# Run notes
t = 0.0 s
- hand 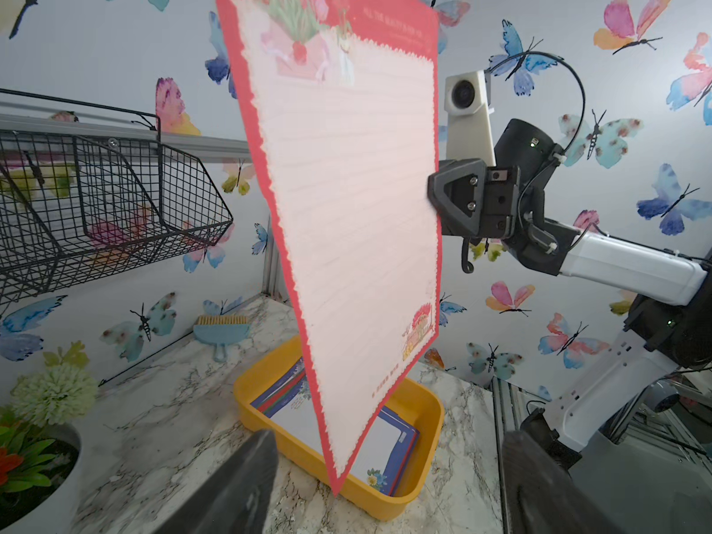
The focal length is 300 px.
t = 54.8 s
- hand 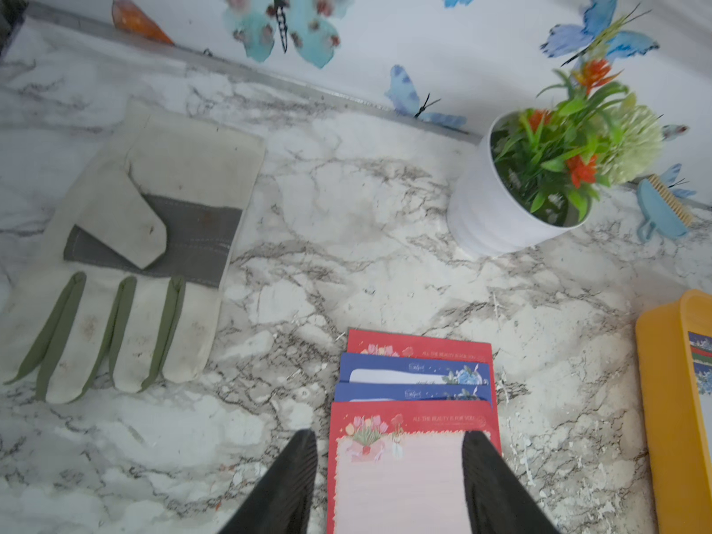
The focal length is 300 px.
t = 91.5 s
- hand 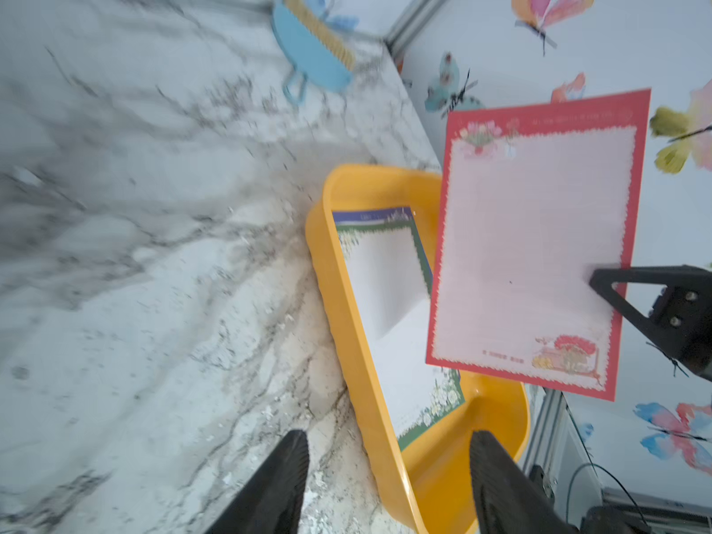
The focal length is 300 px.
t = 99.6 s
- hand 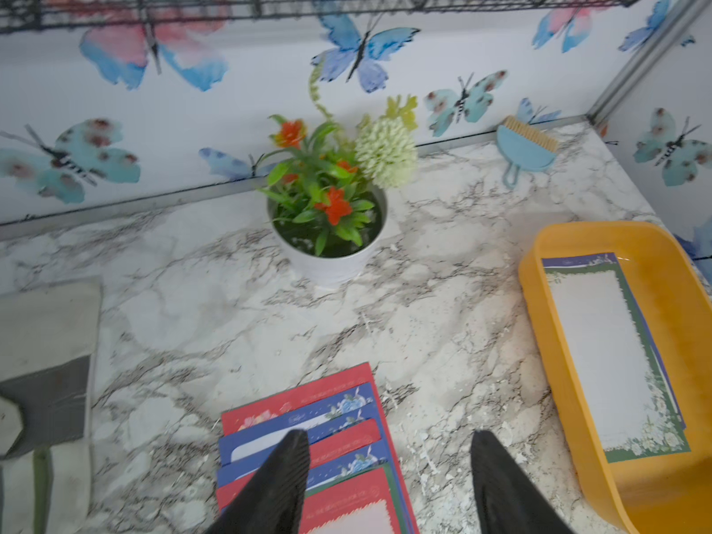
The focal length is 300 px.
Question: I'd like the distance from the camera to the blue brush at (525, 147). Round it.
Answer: Its depth is about 21 inches.

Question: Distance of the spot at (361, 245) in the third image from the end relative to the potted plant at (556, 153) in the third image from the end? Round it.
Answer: Looks like 8 inches.

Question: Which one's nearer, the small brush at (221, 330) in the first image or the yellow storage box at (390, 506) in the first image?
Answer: The yellow storage box is closest.

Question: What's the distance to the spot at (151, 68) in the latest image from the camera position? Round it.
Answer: 13 inches or so.

